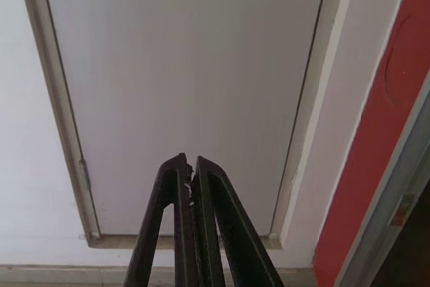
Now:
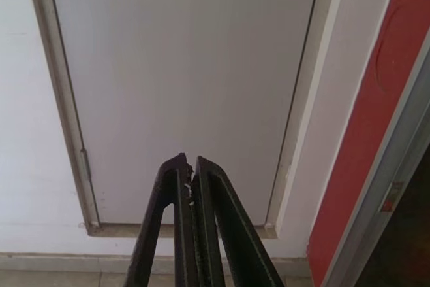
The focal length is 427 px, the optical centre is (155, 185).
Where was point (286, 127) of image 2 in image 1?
[291, 137]
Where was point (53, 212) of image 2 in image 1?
[53, 224]
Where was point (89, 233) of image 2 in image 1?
[90, 245]
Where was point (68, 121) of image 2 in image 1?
[67, 133]
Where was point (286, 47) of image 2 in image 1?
[291, 56]
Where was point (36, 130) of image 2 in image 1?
[33, 142]
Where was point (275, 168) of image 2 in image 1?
[280, 178]
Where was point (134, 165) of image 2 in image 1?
[134, 177]
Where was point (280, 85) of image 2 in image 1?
[285, 95]
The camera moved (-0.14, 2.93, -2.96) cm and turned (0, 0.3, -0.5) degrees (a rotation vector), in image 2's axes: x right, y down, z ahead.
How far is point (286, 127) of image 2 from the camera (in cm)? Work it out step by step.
Same point in image 1: (291, 137)
Lens distortion: small
Corrected for the turn = (291, 137) rotated by (0, -0.3, 0.5) degrees = (289, 138)
Disparity in y = 138 - 127 = 11 px
Pixels from centre = 138 - 185 = -47 px
Depth = (focal length * move down - pixels from centre * move ahead) / disparity = (427 * 2.93 - (-47) * (-2.96)) / 11 = (1251.11 - 139.12) / 11 = 1111.99 / 11 = 101.1 cm
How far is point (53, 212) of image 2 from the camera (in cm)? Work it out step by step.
Same point in image 1: (53, 224)
Lens distortion: small
Corrected for the turn = (53, 224) rotated by (0, -0.3, 0.5) degrees = (50, 223)
Disparity in y = 223 - 212 = 11 px
Pixels from centre = 223 - 185 = 38 px
Depth = (focal length * move down - pixels from centre * move ahead) / disparity = (427 * 2.93 - 38 * (-2.96)) / 11 = (1251.11 - (-112.48)) / 11 = 1363.59 / 11 = 124.0 cm
